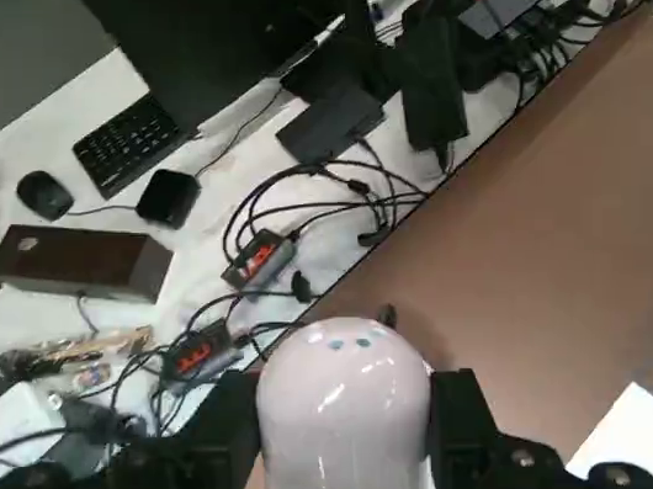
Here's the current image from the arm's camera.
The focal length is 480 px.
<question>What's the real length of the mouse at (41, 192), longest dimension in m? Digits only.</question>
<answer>0.085</answer>
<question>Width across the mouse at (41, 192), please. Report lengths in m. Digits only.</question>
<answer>0.059</answer>
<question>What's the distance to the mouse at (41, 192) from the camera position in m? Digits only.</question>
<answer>0.743</answer>
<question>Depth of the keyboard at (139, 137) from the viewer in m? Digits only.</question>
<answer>0.788</answer>
